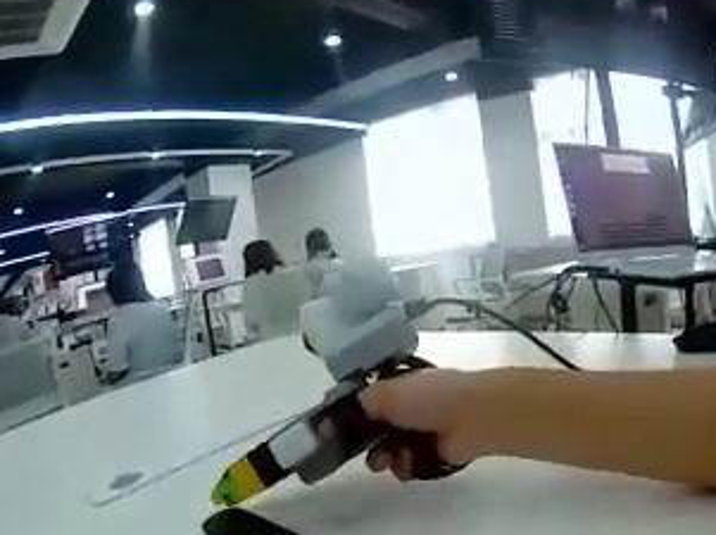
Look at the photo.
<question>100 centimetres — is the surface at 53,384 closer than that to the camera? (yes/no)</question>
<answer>No</answer>
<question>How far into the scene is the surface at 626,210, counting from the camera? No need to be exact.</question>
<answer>91 centimetres</answer>
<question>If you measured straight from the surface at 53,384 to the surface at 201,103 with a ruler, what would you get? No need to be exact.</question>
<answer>320 centimetres</answer>
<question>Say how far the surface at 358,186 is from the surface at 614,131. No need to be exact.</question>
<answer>514 centimetres</answer>
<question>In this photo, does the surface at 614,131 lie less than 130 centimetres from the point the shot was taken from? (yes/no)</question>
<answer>Yes</answer>
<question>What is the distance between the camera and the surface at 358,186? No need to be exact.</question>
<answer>604 centimetres</answer>
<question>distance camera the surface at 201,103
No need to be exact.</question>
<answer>461 centimetres</answer>
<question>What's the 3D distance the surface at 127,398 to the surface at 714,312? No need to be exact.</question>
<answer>200 centimetres</answer>
